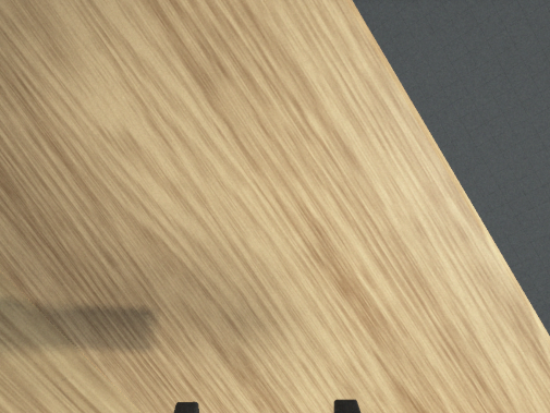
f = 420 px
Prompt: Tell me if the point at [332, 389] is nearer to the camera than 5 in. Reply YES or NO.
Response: NO

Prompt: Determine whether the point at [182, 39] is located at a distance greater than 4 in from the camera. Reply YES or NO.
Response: YES

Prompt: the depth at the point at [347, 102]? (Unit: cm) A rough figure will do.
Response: 17 cm

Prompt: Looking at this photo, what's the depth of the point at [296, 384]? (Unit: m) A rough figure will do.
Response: 0.22 m

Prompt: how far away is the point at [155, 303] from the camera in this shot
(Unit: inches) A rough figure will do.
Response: 9 in

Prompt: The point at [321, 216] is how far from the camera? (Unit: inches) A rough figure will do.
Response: 7 in

